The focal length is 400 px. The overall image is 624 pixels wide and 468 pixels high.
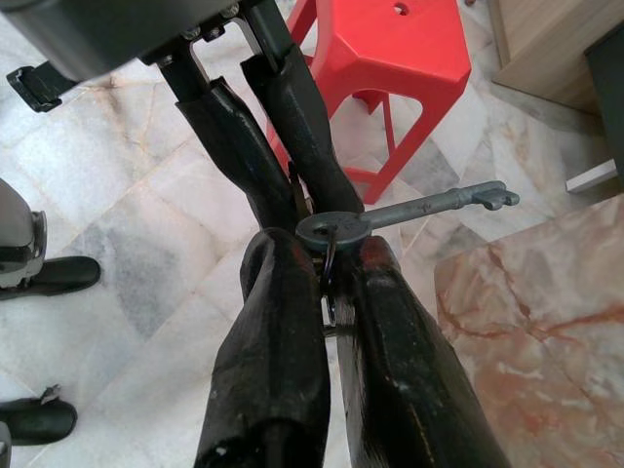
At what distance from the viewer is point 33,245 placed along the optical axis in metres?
0.415

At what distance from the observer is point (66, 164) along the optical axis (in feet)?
2.588

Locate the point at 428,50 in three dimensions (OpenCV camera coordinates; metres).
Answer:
(0.192, -0.296, 0.648)

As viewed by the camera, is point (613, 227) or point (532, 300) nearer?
point (613, 227)

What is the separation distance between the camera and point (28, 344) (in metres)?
0.661

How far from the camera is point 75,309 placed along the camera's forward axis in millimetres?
703

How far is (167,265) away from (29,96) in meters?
0.736

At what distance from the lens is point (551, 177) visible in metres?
1.278

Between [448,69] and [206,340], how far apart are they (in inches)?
26.09

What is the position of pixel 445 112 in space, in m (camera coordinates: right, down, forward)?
(0.244, -0.213, 0.719)

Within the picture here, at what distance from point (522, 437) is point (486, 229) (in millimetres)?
675

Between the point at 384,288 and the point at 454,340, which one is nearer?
the point at 384,288

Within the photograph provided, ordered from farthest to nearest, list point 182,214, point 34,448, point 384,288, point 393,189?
point 393,189 > point 182,214 > point 34,448 > point 384,288

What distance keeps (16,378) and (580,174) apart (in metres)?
1.629

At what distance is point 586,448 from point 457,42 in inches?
24.70

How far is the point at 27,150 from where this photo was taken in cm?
77.5

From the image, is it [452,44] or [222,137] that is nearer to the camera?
[222,137]

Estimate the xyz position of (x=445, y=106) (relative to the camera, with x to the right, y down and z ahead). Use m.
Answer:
(0.238, -0.219, 0.702)

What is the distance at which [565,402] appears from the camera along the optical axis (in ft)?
1.586

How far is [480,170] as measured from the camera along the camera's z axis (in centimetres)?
118.1

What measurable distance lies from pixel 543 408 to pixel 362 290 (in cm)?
57.2

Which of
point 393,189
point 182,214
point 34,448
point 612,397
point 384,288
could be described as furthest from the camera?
point 393,189

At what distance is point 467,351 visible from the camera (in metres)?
0.648
